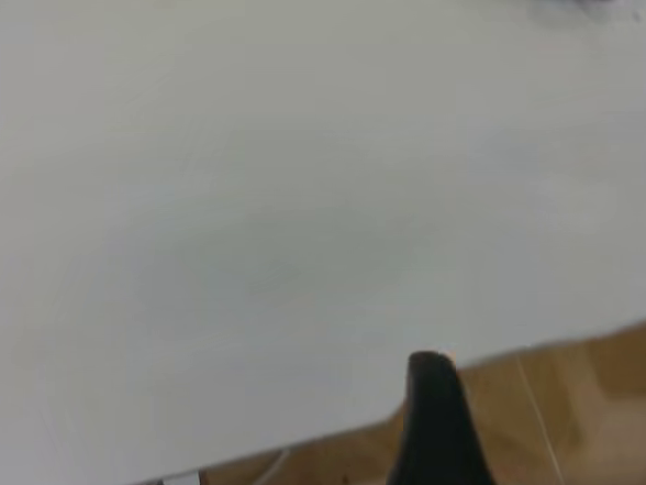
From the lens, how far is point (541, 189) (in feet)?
1.554

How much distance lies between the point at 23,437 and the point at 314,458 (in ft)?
1.840

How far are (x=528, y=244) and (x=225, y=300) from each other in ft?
0.682

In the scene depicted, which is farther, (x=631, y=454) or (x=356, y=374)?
(x=631, y=454)

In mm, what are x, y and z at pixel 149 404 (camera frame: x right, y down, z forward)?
(-108, 101, 421)

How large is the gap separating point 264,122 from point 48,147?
0.156 metres

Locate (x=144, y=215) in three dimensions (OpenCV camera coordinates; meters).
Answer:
(-0.124, -0.019, 0.470)

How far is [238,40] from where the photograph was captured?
1.719 ft

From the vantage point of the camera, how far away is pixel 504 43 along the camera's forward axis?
1.707ft

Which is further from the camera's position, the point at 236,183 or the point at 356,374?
the point at 236,183

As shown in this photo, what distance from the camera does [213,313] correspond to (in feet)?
1.451

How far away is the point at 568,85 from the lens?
506 mm

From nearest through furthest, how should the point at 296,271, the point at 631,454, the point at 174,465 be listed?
the point at 174,465 < the point at 296,271 < the point at 631,454

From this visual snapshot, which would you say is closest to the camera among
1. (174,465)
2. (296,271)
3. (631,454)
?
(174,465)

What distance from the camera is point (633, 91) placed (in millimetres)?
503

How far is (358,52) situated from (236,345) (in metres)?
0.244

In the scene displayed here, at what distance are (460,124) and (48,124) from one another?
0.302m

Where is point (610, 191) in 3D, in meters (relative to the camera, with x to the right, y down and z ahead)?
(0.200, -0.035, 0.473)

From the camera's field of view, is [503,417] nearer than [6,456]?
No

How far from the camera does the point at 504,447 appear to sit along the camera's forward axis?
48.86 inches

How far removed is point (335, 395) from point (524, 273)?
0.493ft

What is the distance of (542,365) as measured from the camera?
4.106 ft

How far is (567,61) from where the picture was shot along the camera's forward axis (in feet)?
1.685
